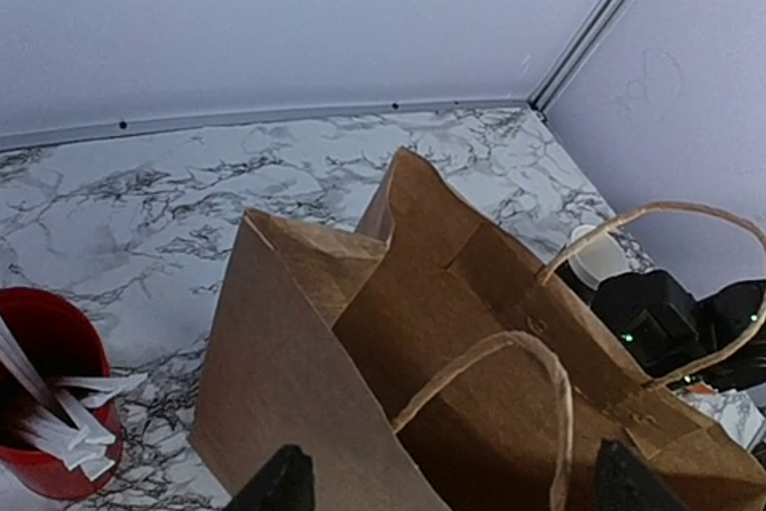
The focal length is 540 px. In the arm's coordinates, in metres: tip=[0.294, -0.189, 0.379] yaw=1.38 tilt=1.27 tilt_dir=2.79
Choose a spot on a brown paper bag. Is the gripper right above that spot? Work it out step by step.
Brown paper bag: pixel (428, 281)
Going straight down, the gripper lands: below the picture
Gap right in the picture ≈ 0.048 m
Gap up in the picture ≈ 0.139 m
Picture right, in the arm's axes = (cos(yaw), sin(yaw)) = (cos(1.38), sin(1.38)) = (0.190, 0.982)
Picture up, in the arm's axes = (-sin(yaw), cos(yaw)) = (-0.982, 0.190)
Move = gap right · picture right + gap up · picture up = 0.048 · (0.190, 0.982) + 0.139 · (-0.982, 0.190) = (-0.127, 0.074) m
New position = tip + move = (0.294, -0.189) + (-0.127, 0.074) = (0.167, -0.115) m
Distance to move = √((-0.127)² + 0.074²) = 0.147 m
Lined up (within 0.02 m)? 0.147 ≥ 0.02, so no
